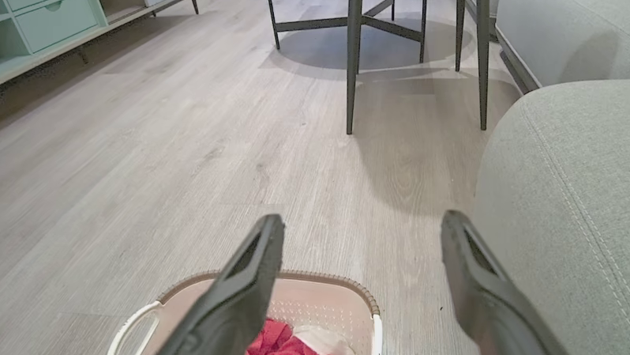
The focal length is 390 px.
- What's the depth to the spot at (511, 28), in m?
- about 1.259 m
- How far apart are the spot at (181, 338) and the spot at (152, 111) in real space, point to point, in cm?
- about 146.7 cm
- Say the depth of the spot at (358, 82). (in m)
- about 1.406 m
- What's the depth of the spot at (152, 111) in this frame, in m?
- about 1.417 m
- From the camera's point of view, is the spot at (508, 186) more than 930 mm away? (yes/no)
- no
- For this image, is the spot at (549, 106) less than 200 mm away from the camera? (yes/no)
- no
